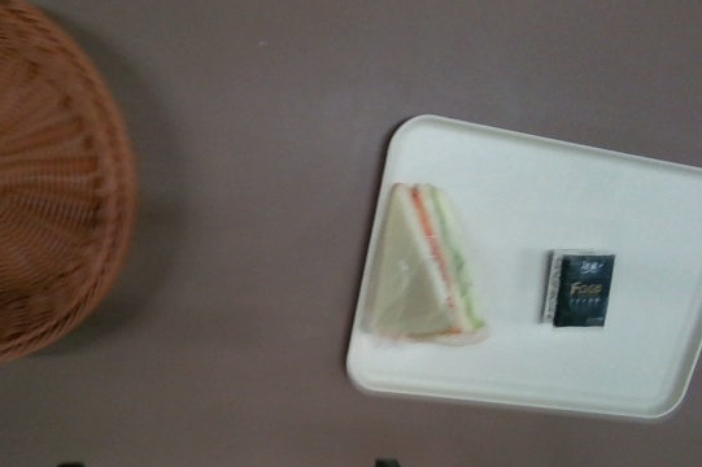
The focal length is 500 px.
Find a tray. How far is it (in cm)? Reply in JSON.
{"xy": [649, 200], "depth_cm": 49.6}
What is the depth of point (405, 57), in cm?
44.2
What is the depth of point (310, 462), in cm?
52.0
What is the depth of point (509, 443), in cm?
54.2
